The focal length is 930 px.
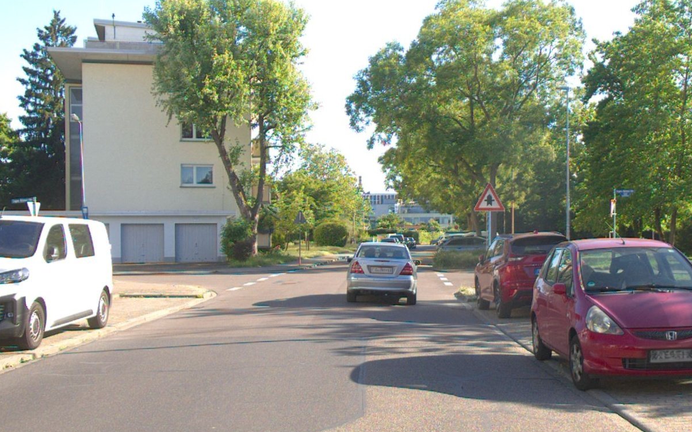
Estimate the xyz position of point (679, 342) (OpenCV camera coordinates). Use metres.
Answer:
(3.32, 1.20, 9.10)

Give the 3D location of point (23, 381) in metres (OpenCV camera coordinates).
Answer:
(-3.71, 1.82, 10.80)

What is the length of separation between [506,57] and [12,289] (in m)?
42.7

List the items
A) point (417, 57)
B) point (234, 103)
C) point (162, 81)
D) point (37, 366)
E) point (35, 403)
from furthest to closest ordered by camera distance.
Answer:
point (234, 103) > point (162, 81) > point (417, 57) > point (37, 366) > point (35, 403)

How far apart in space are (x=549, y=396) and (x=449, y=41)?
133 ft

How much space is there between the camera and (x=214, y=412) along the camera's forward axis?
8.36 m

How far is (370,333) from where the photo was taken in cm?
1533

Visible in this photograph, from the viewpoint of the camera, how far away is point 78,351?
13828mm

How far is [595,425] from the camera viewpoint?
780cm

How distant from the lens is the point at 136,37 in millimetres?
60948

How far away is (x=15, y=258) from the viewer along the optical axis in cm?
1360

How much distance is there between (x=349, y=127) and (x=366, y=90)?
240 centimetres

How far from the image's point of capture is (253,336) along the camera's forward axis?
15.1 m

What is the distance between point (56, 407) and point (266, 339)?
227 inches

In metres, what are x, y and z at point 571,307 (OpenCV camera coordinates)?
(2.53, 0.98, 10.31)

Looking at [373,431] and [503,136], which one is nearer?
[373,431]

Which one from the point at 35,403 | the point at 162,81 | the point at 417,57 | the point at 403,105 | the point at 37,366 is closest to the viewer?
the point at 35,403

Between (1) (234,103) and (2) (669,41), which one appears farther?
(1) (234,103)

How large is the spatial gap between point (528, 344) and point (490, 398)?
5127mm

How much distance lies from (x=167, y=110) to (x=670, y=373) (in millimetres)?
52408

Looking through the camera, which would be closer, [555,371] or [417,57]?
[555,371]

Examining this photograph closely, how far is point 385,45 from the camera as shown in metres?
49.1

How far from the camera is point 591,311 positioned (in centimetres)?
968
